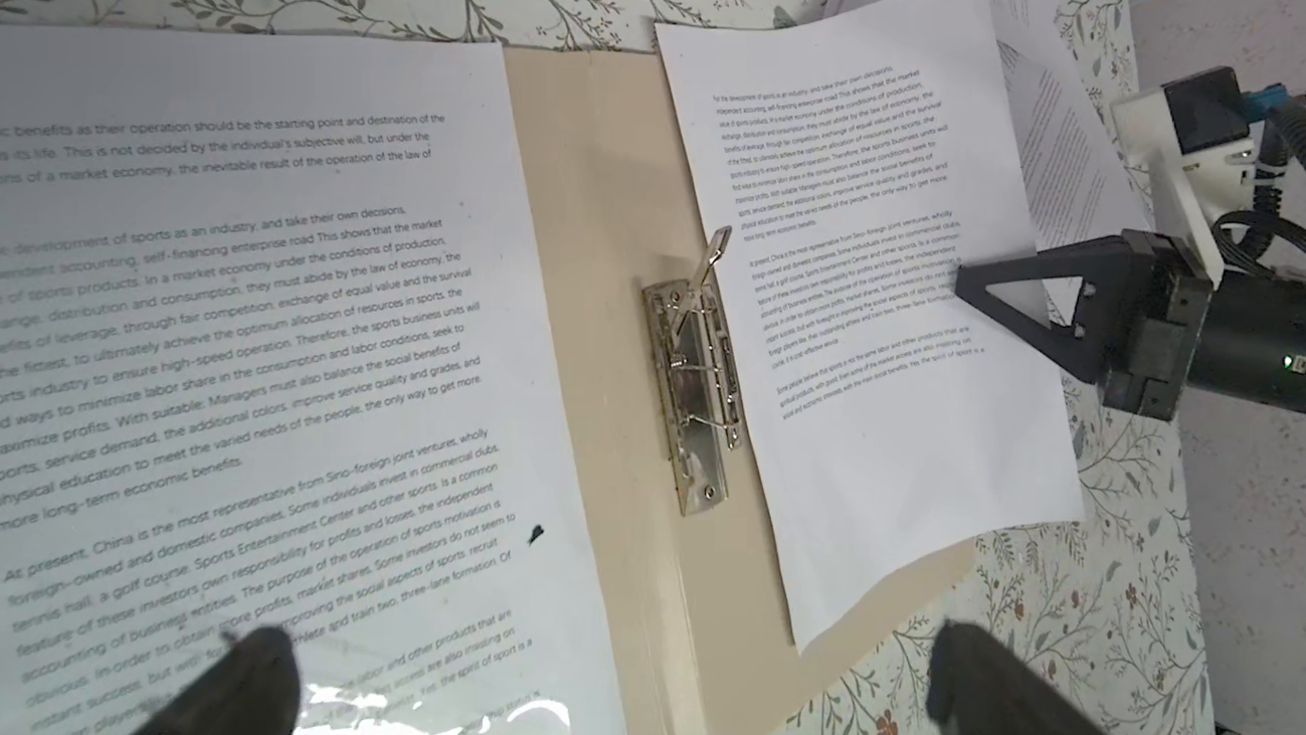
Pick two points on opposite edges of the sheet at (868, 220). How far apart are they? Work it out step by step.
Real size ≈ 31.3 cm
Edges: (823, 21), (943, 547)
Size in the image = √((943 - 823)² + (547 - 21)²) = 540 px
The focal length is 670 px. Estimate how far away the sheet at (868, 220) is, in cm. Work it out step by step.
Depth = focal length × real size / size in the image = 670 × 31.3 / 540 = 38.8 cm
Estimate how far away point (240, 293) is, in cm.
22.1
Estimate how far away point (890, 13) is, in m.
0.454
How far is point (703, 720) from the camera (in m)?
0.301
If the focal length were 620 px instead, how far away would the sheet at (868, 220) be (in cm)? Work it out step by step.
Depth = focal length × real size / size in the image = 620 × 31.3 / 540 = 35.9 cm
